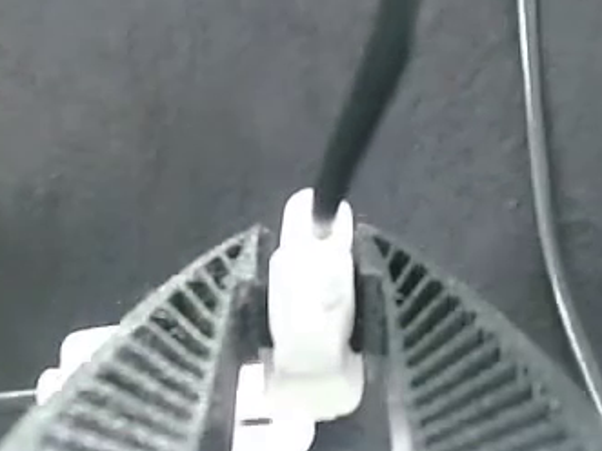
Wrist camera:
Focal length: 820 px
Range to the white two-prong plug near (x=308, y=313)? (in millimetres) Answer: 120mm
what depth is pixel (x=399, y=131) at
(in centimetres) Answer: 18.7cm
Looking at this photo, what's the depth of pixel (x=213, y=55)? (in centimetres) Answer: 19.9cm
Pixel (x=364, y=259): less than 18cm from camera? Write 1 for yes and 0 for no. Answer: 1
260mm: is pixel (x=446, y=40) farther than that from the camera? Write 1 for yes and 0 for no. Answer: 0
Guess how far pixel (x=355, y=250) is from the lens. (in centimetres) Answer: 12.5cm
